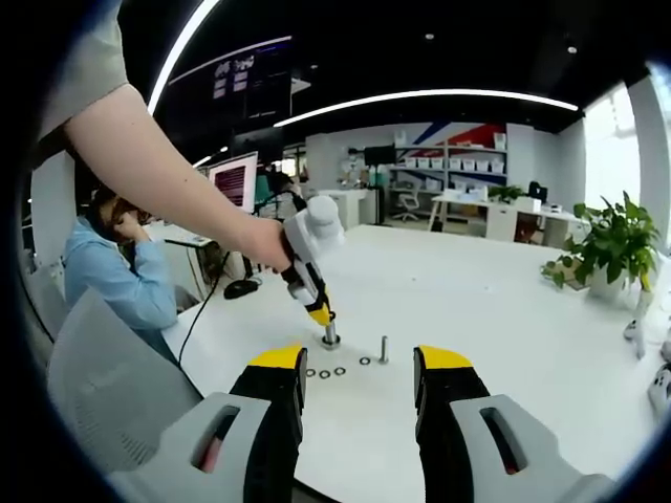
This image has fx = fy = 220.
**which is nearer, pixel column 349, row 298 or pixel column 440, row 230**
Pixel column 349, row 298.

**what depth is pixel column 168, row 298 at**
40.6 centimetres.

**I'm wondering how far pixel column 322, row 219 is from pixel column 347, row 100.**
518.9 centimetres.

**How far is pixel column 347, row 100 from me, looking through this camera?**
419.3 centimetres.

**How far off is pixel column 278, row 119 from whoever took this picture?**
63.1 centimetres.

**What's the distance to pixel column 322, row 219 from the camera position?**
26.6 centimetres.

